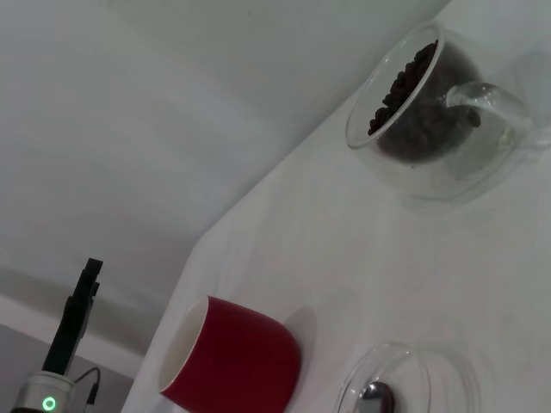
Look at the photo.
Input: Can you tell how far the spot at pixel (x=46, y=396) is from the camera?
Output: ~59.1 cm
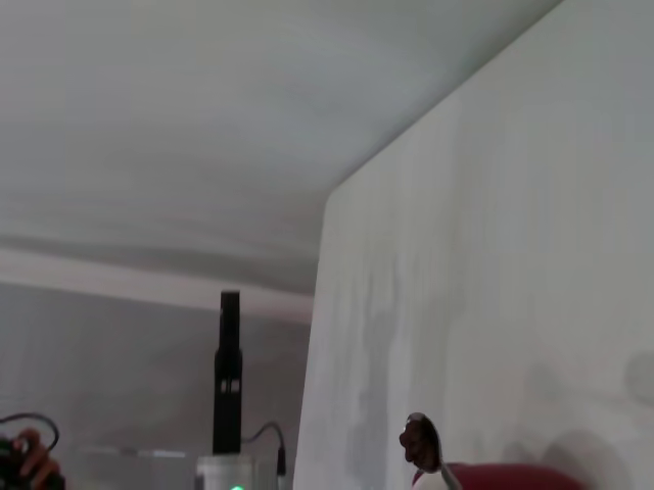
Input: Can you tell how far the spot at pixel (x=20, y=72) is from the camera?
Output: ~64.7 cm
